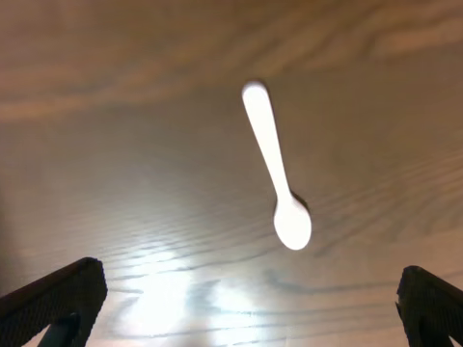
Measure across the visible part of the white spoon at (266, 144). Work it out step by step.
True span ≈ 16.2 cm
Opposite edges: (246, 84), (301, 248)
Span in the image = √((301 - 246)² + (248 - 84)²) = 173 px
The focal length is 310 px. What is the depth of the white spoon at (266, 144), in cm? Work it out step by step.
Depth = focal length · true span / span in the image = 310 · 16.2 / 173 = 29.0 cm
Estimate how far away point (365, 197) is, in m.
0.297
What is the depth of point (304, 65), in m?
0.270
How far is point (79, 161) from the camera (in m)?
0.275
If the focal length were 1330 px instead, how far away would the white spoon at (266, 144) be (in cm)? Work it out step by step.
Depth = focal length · true span / span in the image = 1330 · 16.2 / 173 = 124.5 cm
